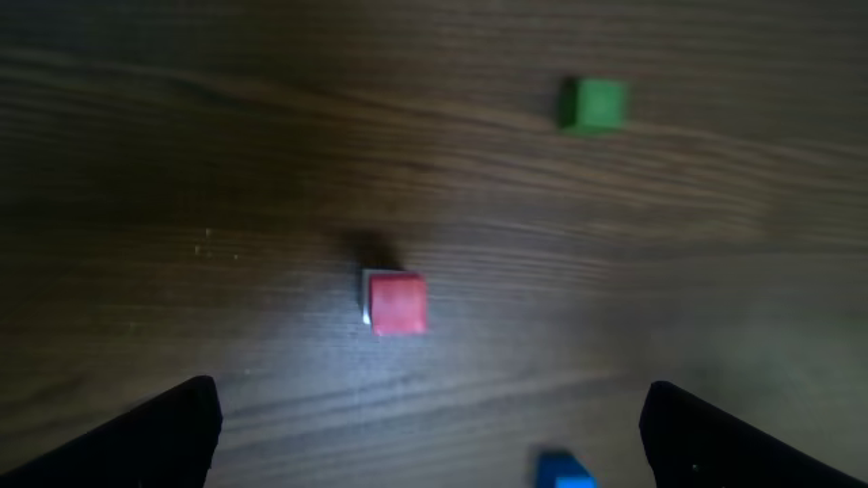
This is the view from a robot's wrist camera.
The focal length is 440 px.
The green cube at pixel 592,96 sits 20.7 centimetres from the gripper's fingertips.
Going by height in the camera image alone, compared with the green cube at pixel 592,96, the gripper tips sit lower.
